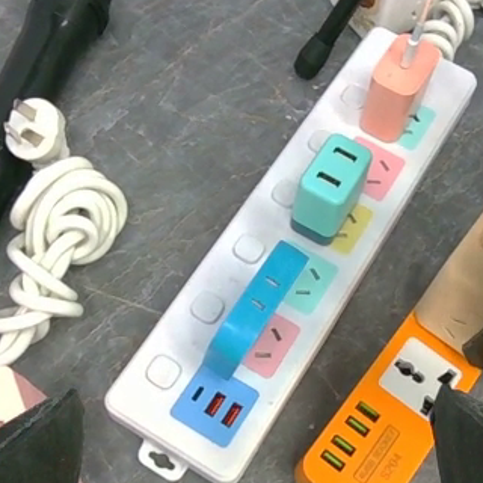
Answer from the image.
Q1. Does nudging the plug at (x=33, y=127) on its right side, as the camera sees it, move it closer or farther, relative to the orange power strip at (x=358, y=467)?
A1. Farther.

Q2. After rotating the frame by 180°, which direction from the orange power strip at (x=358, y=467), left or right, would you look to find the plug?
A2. Right.

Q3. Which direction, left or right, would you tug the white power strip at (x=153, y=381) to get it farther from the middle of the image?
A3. Left.

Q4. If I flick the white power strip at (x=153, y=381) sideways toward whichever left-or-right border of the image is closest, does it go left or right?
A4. Left.

